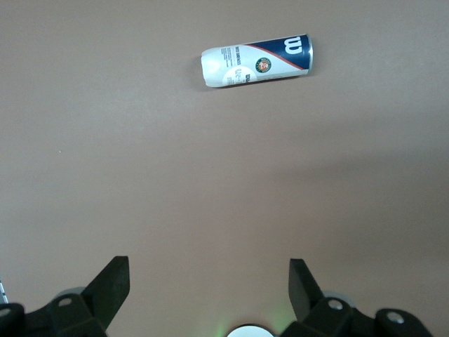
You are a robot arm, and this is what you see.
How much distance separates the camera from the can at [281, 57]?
51.3 centimeters
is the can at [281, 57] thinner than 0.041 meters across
no
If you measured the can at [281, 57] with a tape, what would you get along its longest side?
21.0 centimeters
